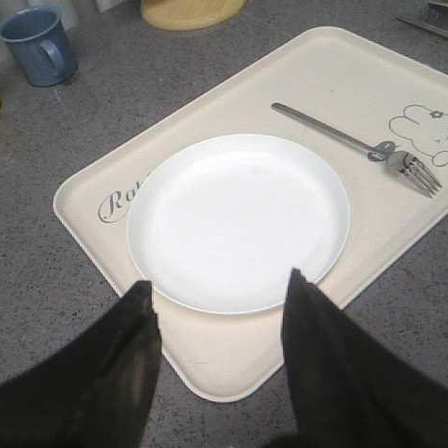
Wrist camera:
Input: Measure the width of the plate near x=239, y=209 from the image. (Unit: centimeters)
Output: 18.2 cm.
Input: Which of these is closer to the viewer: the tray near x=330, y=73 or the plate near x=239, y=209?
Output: The plate.
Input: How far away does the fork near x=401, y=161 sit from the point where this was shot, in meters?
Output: 0.410 m.
